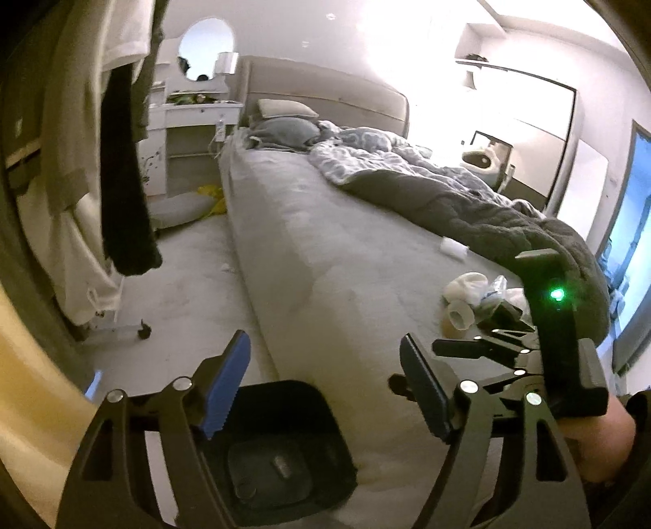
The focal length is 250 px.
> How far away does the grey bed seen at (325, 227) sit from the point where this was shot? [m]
0.491 meters
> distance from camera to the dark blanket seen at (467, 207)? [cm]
58.7 centimeters
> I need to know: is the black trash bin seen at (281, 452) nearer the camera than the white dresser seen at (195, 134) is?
yes
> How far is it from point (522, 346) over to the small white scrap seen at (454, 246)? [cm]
34.9 centimeters
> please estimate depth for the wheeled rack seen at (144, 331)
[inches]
24.6 inches
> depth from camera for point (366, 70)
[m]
1.667 meters
